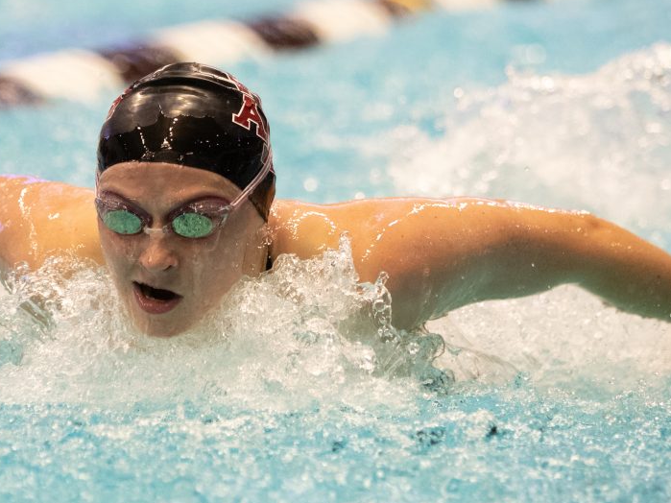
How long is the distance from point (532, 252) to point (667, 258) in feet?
1.10

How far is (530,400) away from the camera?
4.69m

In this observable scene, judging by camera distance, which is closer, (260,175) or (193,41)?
(260,175)

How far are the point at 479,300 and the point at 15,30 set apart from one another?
6792 mm

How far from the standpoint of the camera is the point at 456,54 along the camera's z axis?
10409mm

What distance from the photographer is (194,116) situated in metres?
4.11

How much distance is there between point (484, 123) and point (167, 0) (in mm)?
4758

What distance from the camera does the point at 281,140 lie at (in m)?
8.50

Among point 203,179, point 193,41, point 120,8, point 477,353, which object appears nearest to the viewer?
point 203,179

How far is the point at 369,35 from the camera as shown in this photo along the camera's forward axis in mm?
10884

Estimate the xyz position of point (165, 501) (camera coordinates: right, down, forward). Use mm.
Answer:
(-287, 423, 3955)

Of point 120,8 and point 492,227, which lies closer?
point 492,227

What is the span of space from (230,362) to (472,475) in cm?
64

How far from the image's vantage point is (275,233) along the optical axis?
451 centimetres

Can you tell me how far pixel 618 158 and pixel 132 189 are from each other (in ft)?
12.4

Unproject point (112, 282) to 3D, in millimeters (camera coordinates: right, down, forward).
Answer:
(-432, 60, 4536)

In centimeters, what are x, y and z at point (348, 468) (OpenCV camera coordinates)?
(2, 38, 413)

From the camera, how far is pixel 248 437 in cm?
429

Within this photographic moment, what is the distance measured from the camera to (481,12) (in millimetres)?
11652

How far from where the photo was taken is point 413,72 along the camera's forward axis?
32.6 ft

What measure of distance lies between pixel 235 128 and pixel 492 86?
541 centimetres

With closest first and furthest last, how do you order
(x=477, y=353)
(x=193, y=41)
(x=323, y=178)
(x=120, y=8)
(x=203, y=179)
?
(x=203, y=179), (x=477, y=353), (x=323, y=178), (x=193, y=41), (x=120, y=8)

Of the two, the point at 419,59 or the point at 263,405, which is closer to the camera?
the point at 263,405
